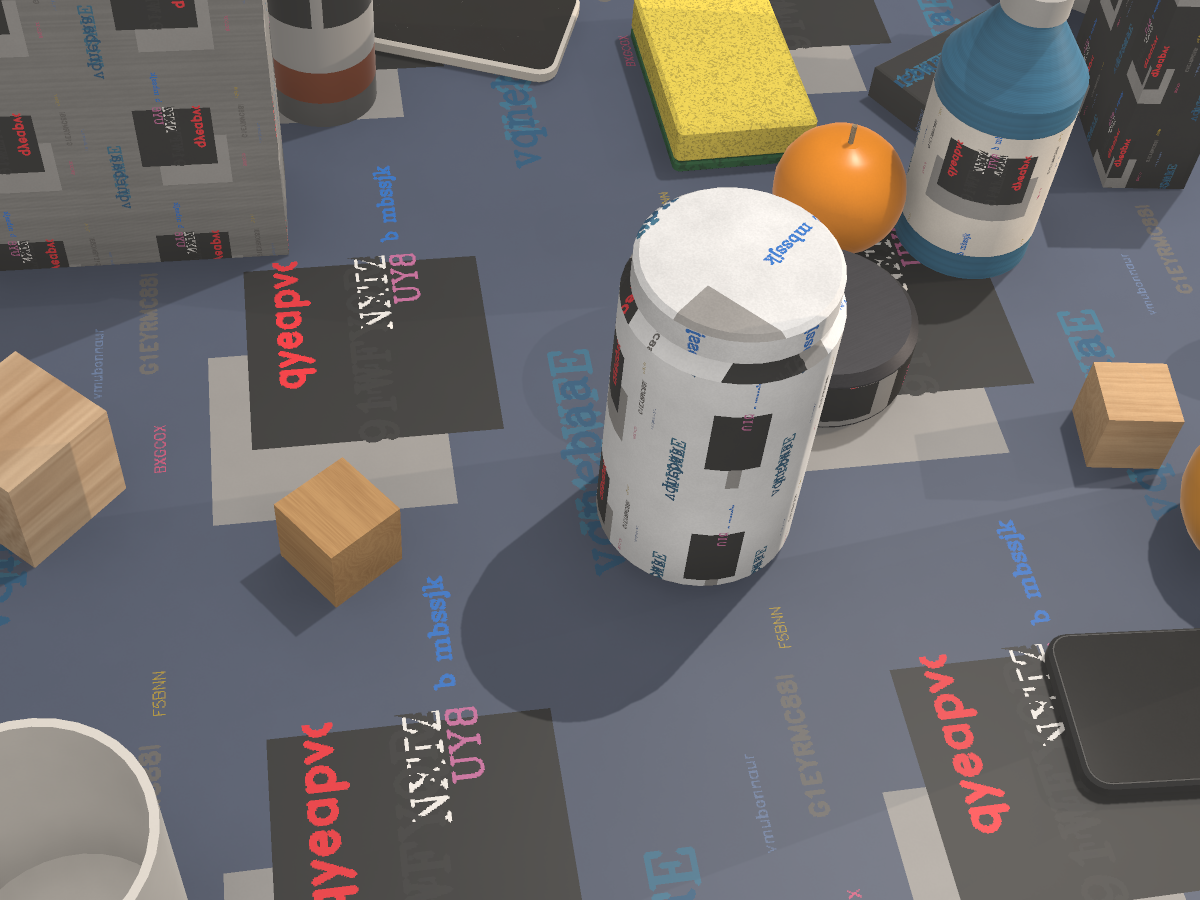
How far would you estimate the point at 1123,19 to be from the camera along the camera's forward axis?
823 millimetres

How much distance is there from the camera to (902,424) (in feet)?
2.441

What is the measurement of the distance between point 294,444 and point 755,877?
266 mm

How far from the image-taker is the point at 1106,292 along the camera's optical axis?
804 mm

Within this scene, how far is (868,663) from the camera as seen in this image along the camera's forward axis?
2.185 feet

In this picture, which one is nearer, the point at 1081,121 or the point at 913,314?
the point at 913,314

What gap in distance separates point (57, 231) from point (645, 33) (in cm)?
31.1

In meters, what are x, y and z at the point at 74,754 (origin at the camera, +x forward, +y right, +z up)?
(0.532, -0.167, -0.097)

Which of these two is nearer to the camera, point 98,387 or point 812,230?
point 812,230

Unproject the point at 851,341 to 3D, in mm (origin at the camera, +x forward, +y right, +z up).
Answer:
(725, 109, 47)

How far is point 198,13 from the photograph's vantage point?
0.669 meters

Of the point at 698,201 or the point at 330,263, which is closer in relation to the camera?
the point at 698,201

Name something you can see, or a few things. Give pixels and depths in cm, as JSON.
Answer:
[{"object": "block", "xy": [339, 531], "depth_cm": 64.6}]

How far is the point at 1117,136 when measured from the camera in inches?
32.68

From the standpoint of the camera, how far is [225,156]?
729 mm

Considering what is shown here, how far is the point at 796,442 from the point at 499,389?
0.169m

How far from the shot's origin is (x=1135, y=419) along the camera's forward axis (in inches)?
28.01

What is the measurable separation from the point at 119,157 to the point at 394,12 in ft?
0.714
